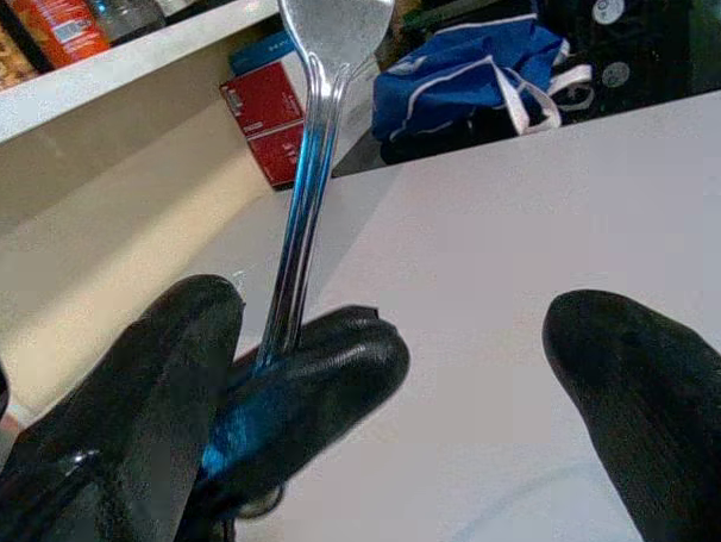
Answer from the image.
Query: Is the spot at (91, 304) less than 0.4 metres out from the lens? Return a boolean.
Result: false
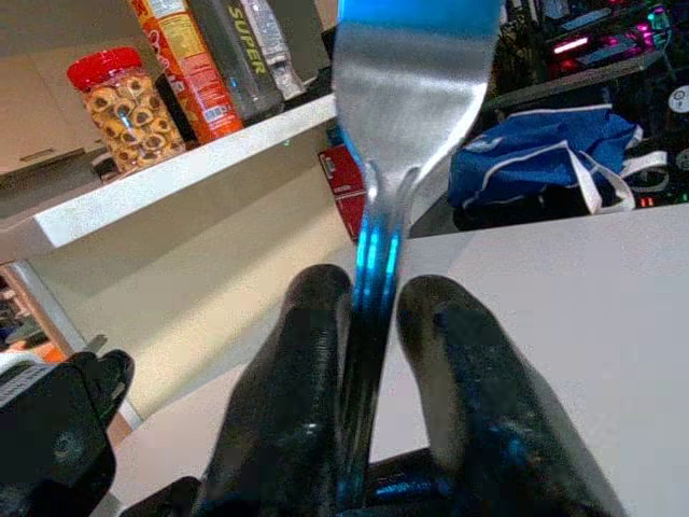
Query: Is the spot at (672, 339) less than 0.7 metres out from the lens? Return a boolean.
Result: true
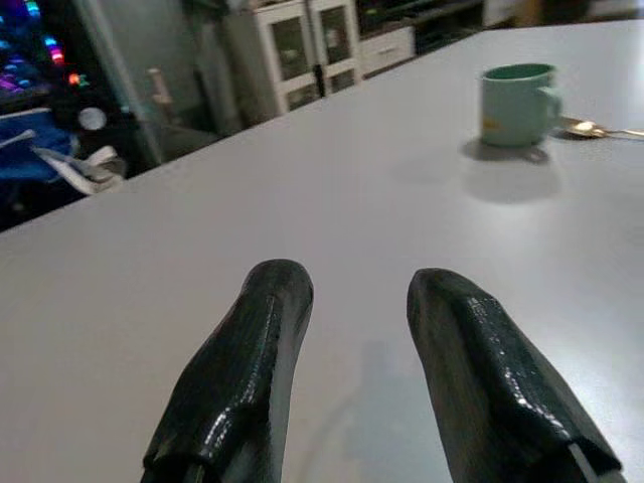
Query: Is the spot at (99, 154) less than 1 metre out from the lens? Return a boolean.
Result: true
